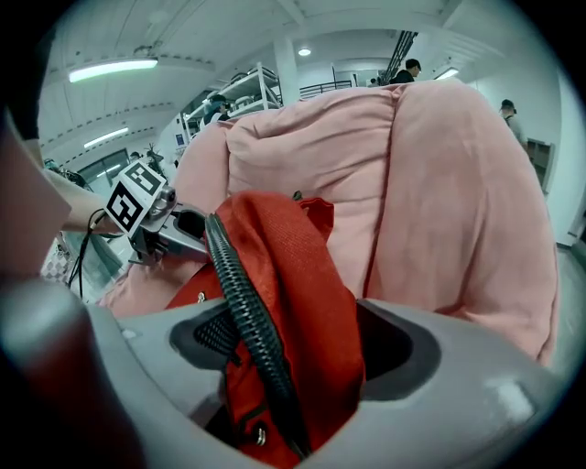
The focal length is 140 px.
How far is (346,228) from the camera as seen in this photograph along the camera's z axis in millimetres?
196

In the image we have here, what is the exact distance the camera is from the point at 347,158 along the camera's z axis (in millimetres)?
183

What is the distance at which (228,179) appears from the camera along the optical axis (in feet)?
1.059

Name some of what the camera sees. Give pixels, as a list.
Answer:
- red fabric (311,303)

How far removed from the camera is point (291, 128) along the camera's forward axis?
206mm

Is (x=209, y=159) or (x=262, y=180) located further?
(x=209, y=159)

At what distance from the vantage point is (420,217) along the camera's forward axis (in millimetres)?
108

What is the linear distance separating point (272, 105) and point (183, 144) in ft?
15.784

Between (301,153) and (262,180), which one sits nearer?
(301,153)

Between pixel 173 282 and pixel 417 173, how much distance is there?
0.458 metres

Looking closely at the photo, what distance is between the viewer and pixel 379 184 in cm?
17.8

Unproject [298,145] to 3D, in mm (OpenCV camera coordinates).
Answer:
(5, -143, 201)

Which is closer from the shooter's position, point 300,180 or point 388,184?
point 388,184

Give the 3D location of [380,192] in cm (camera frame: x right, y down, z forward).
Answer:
(12.2, -5.9, 17.8)

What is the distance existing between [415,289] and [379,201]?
5.01 inches

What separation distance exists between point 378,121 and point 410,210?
150 millimetres

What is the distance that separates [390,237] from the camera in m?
0.145

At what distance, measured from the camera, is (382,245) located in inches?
6.22
